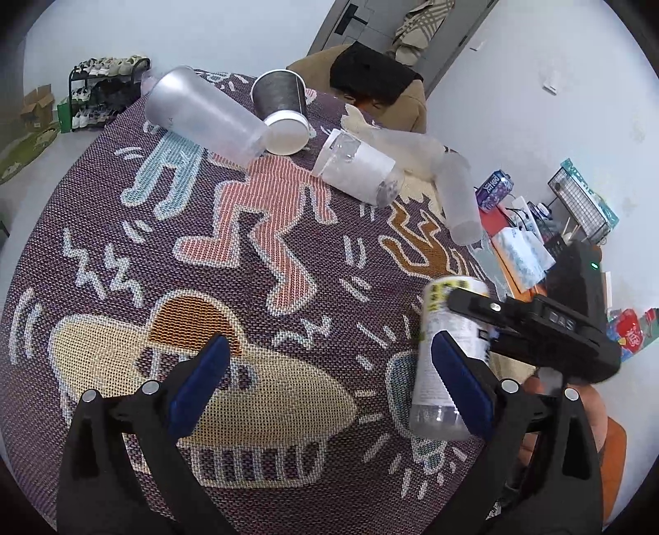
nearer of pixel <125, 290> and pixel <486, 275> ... Pixel <125, 290>.
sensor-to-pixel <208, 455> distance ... 0.11 m.
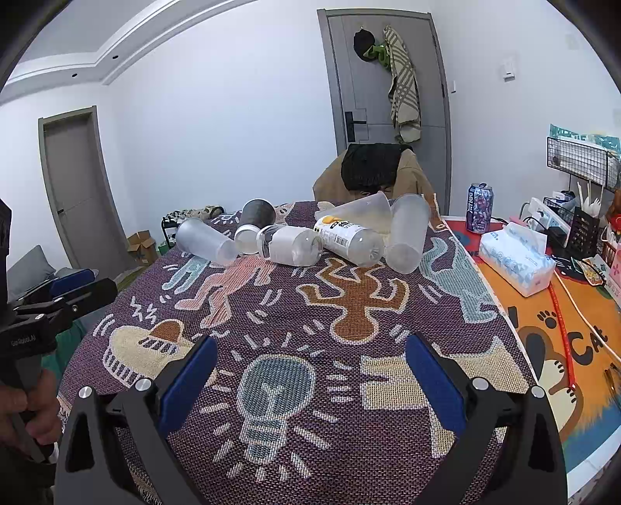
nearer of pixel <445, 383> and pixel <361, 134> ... Pixel <445, 383>.
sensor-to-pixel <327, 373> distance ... 0.23 m.
